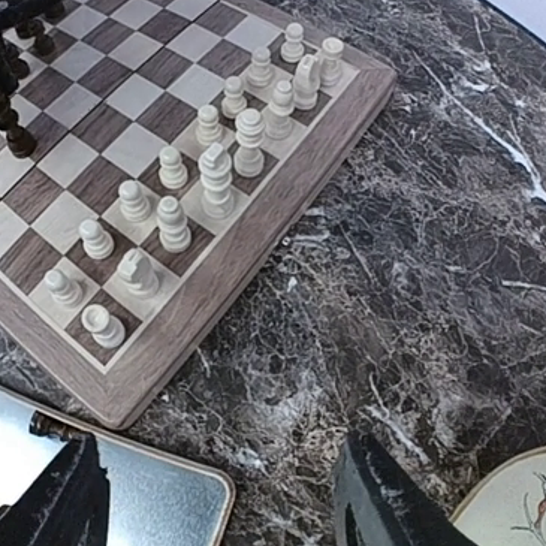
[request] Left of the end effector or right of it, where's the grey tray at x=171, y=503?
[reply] left
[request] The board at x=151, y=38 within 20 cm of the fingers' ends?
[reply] nope
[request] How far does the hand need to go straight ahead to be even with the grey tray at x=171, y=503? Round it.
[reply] approx. 0.08 m
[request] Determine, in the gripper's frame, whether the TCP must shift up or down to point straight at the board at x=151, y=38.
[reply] up
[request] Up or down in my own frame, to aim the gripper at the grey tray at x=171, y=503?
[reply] down
